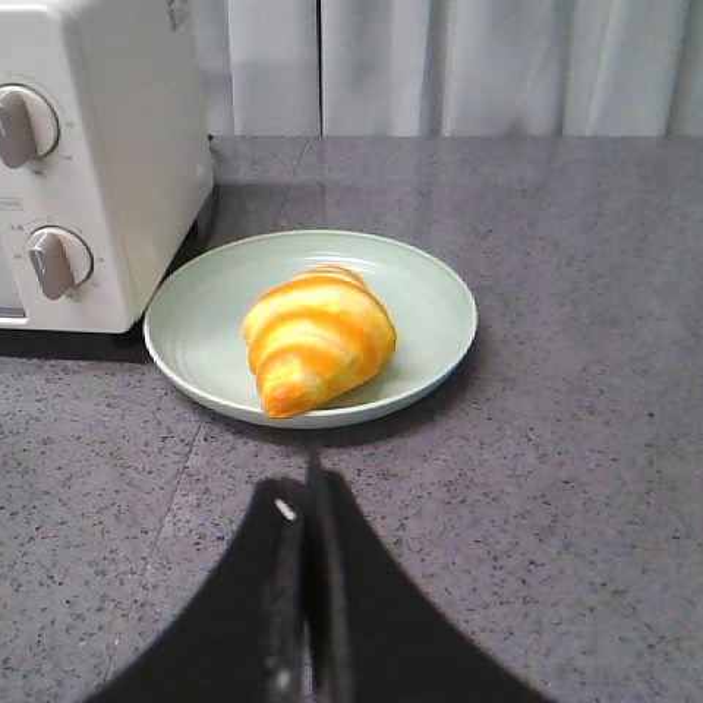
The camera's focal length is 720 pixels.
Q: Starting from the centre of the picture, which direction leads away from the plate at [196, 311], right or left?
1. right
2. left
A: 1
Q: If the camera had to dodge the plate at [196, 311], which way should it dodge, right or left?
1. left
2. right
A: 2
